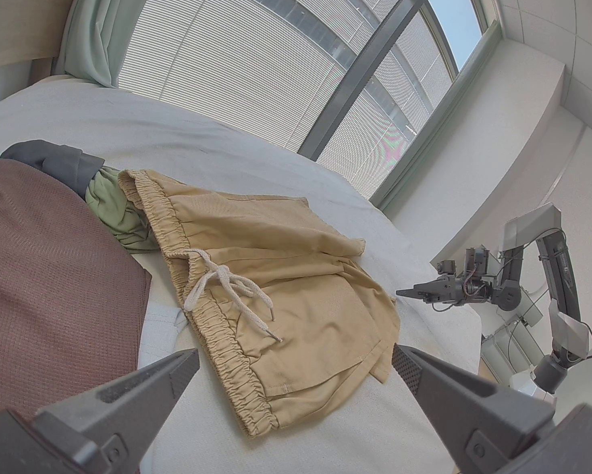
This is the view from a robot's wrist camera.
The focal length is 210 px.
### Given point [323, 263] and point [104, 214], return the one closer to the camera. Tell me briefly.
Point [104, 214], I think.

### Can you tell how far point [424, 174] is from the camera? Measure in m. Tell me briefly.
Somewhere near 1.908 meters.

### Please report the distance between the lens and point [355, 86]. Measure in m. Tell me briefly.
Depth: 1.237 meters.

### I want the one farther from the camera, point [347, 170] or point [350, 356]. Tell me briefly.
My answer is point [347, 170].

